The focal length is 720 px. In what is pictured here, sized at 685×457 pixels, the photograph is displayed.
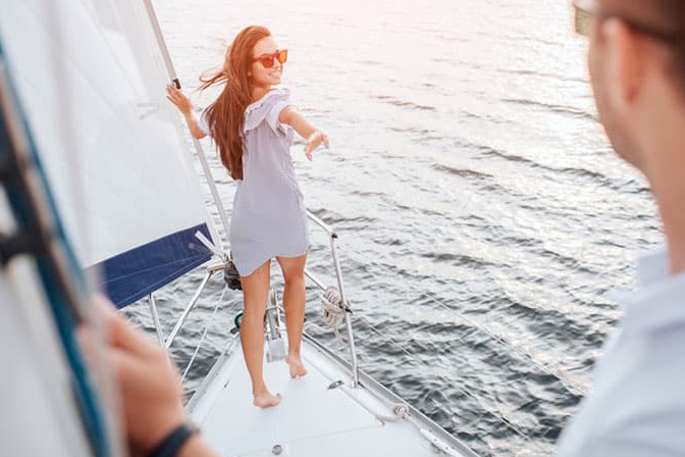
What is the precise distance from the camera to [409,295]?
798cm

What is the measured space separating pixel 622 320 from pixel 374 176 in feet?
36.5

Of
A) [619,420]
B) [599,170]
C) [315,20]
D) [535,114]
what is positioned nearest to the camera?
[619,420]

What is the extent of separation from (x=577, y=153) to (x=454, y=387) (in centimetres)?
690

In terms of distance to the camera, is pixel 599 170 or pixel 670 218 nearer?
pixel 670 218

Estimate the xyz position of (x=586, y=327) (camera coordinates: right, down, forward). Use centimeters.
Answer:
(240, 98, 709)

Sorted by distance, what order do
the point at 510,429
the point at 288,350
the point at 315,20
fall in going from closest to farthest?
the point at 288,350
the point at 510,429
the point at 315,20

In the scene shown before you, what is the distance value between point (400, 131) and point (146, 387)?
13.3 metres

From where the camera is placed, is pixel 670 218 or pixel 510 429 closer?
pixel 670 218

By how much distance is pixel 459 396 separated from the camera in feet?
20.2

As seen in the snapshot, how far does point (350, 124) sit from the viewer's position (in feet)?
46.8

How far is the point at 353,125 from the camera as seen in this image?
46.6 ft

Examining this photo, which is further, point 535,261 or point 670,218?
point 535,261

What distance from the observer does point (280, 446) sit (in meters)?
3.07

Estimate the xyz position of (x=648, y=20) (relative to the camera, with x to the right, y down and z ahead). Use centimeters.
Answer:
(26, -18, 61)

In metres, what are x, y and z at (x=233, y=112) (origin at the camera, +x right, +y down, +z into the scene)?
(-0.43, -0.46, 2.89)

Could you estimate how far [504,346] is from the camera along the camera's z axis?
267 inches

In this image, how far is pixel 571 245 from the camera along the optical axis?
29.3ft

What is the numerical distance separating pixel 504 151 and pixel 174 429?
12087 mm

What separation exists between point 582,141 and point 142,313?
8.03 meters

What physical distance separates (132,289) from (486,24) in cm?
2001

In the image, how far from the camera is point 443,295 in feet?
26.1

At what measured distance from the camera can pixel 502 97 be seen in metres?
15.1
